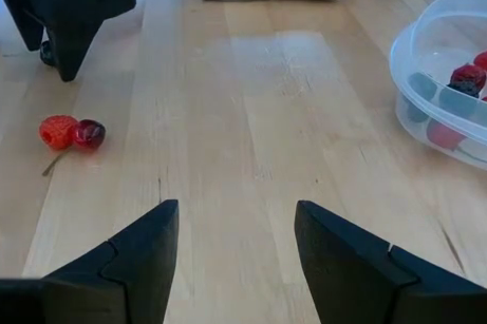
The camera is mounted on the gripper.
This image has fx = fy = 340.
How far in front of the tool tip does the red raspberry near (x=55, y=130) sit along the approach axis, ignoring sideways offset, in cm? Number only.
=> 13
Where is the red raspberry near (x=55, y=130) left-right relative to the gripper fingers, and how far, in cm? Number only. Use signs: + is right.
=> -12
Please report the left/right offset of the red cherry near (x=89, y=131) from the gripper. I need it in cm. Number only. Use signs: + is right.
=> -9
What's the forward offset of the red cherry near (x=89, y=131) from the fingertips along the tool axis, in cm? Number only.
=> 13
